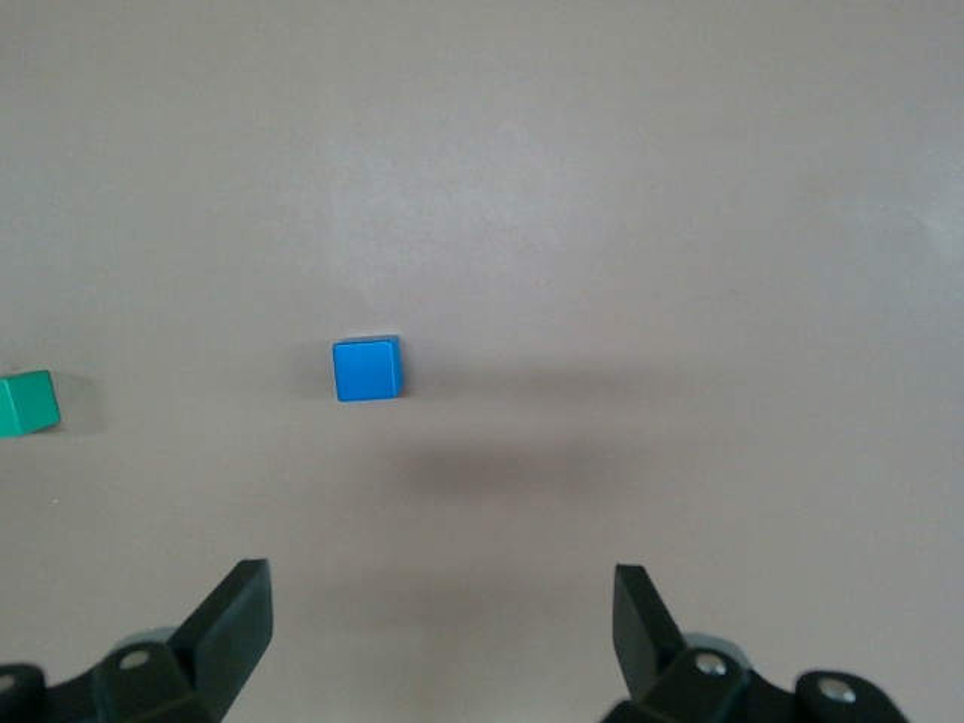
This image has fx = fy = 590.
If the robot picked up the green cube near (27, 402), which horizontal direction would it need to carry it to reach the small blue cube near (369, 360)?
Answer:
right
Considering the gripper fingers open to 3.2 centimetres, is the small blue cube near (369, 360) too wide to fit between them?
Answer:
yes
